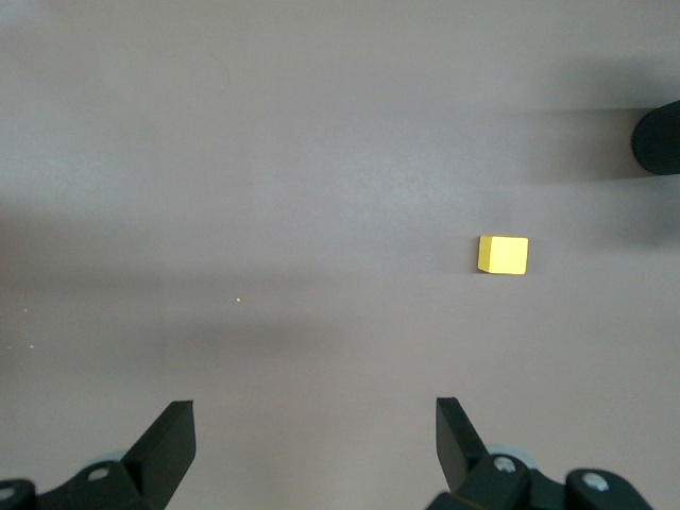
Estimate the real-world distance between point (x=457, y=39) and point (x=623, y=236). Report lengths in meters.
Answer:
roughly 0.369 m
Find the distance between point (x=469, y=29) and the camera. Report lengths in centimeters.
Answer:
roughly 56.6 cm
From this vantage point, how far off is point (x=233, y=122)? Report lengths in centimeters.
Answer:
roughly 57.6 cm
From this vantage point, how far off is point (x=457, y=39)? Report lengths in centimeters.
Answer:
roughly 56.8 cm
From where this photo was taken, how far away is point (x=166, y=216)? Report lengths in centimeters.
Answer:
roughly 58.7 cm
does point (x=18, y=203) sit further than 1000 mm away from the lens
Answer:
no
